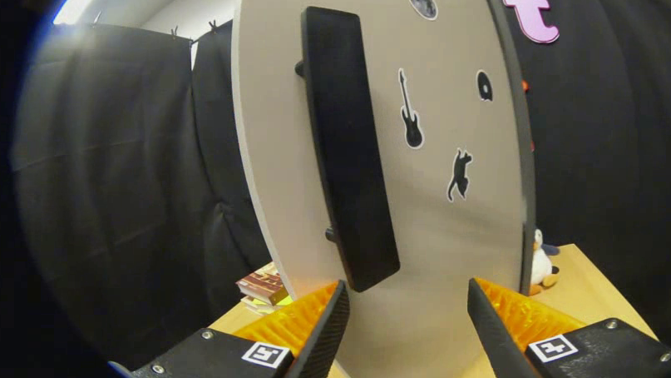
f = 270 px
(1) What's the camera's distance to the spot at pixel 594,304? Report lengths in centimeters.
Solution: 31.8 centimeters
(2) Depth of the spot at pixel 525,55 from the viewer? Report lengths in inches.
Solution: 25.3 inches
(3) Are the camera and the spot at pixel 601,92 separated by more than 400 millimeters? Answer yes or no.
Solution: yes
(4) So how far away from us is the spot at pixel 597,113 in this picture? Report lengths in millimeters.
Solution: 565 millimeters
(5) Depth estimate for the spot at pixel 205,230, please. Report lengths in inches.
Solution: 41.0 inches
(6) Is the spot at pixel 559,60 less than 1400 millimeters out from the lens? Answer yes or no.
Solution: yes
